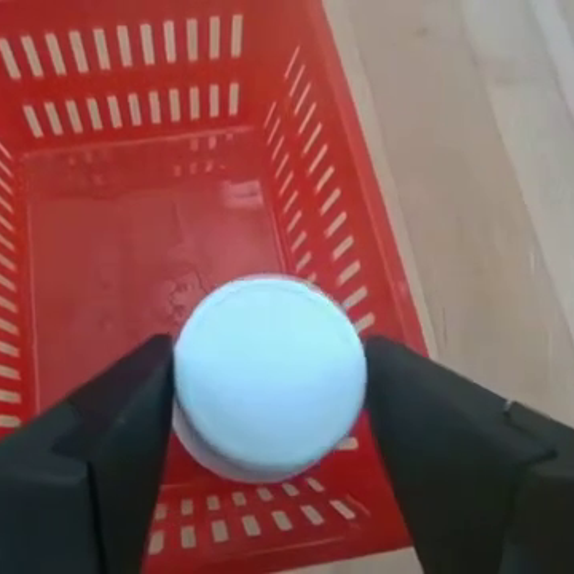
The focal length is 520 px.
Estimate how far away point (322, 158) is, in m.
0.15
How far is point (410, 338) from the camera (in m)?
0.11
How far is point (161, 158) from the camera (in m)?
0.19
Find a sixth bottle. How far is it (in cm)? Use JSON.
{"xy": [270, 375], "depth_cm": 9.0}
